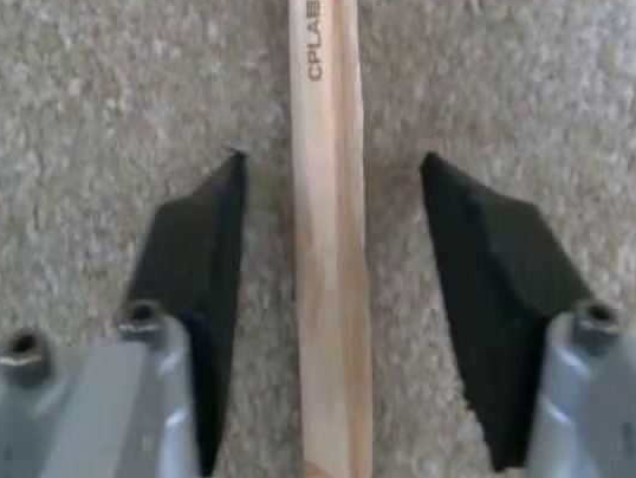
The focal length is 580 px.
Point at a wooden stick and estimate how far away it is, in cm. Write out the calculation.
Pixel: (323, 17)
Edges: (292, 179), (362, 176)
Size in the image = √((362 - 292)² + (179 - 176)²) = 70 px
True size ≈ 1.5 cm
Depth = focal length · true size / size in the image = 580 · 1.5 / 70 = 12.4 cm
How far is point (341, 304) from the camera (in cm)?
11.7
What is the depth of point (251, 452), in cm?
13.4
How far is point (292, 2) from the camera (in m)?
0.120
